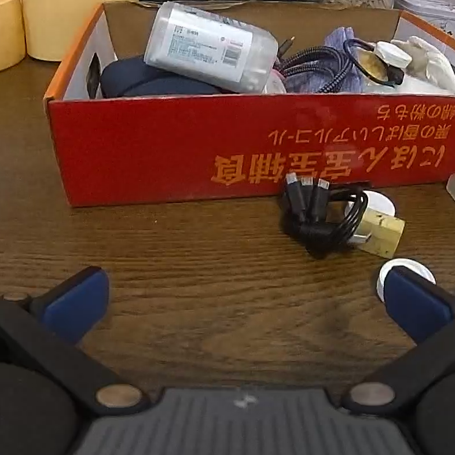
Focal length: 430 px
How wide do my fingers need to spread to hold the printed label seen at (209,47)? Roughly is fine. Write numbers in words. Six centimetres.
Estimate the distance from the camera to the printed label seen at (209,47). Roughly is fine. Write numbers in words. Twenty-seven centimetres.
